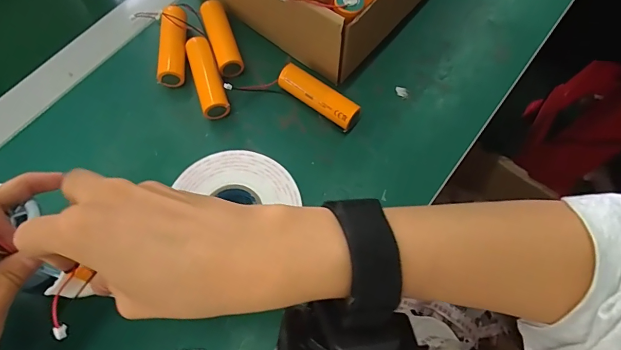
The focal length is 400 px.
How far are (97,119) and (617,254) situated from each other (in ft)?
1.195

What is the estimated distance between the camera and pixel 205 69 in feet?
1.096

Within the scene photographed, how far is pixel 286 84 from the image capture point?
0.330 metres

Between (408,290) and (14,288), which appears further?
(14,288)

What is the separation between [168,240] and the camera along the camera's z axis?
0.167m

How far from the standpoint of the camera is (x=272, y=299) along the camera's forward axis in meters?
0.169

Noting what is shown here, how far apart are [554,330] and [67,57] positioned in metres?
0.419

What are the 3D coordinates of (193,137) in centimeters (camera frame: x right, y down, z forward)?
(-9.7, -3.1, 33.2)

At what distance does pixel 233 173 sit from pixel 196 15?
0.164 m

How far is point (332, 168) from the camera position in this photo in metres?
0.317

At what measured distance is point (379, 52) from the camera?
360mm

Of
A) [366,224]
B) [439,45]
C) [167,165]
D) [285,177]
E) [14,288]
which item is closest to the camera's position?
[366,224]

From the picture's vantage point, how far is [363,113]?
33.5cm

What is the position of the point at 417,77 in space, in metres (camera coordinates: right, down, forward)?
(0.094, -0.085, 0.350)

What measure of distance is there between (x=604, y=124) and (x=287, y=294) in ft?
2.543

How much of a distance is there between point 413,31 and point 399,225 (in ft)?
0.825

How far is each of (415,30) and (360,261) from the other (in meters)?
0.276

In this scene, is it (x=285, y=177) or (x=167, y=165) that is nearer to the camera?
(x=285, y=177)

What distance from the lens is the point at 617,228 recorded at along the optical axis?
0.191 m

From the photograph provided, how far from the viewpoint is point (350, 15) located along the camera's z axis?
0.929 ft

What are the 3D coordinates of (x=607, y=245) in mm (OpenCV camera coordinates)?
(138, 33, 185)

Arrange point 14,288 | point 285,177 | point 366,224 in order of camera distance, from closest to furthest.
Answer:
point 366,224 < point 14,288 < point 285,177
